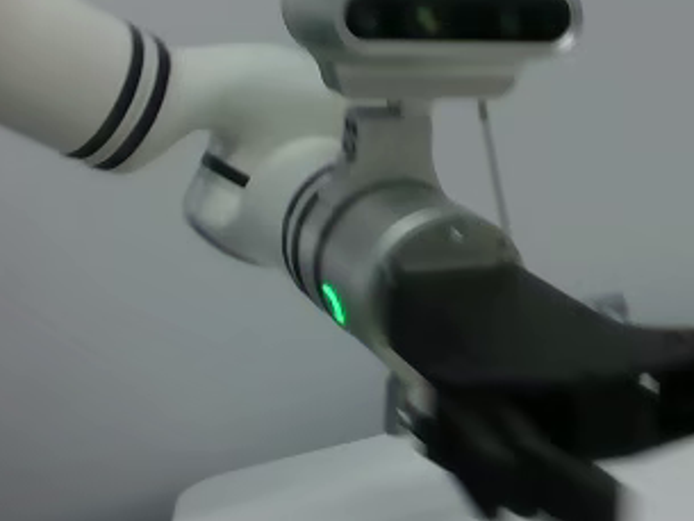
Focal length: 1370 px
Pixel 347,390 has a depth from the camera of 0.902 m.
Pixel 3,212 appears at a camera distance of 0.861 m.
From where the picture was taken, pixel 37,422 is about 0.891 m away.
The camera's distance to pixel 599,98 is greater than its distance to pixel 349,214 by 0.355 m.
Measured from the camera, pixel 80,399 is 0.890 m away.
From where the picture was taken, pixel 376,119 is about 0.530 m away.
